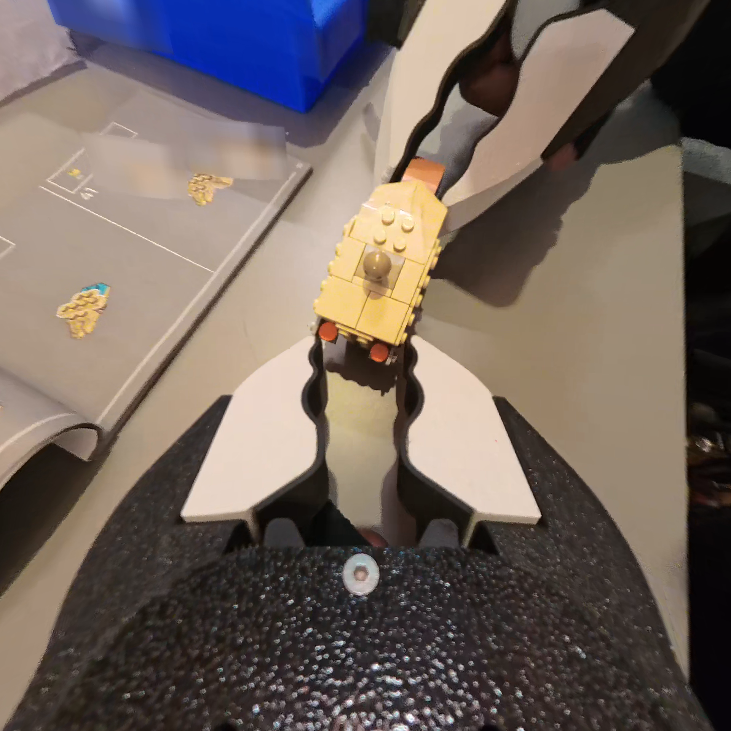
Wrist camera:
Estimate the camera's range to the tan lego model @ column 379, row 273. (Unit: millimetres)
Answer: 111 millimetres
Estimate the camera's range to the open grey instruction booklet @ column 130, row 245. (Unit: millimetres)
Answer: 166 millimetres
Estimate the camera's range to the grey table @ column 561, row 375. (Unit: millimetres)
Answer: 164 millimetres
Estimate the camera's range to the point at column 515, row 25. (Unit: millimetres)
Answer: 254 millimetres
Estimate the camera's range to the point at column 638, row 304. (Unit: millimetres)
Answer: 180 millimetres
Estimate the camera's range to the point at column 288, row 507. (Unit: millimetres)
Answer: 67 millimetres
